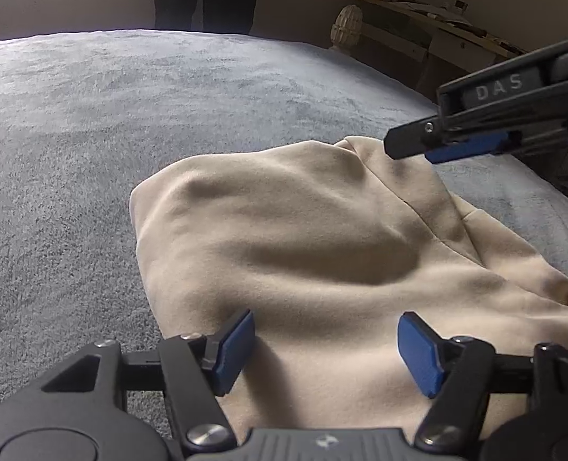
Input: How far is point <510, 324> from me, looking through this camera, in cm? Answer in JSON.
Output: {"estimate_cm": 16.6}
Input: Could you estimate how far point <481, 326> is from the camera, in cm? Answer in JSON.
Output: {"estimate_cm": 16.8}
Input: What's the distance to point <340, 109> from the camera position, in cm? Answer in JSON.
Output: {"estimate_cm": 55.7}
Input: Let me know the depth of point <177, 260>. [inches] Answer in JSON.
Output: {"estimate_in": 7.3}
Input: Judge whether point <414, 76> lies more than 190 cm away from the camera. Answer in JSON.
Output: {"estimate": false}
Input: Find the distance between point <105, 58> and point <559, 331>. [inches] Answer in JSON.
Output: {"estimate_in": 26.5}
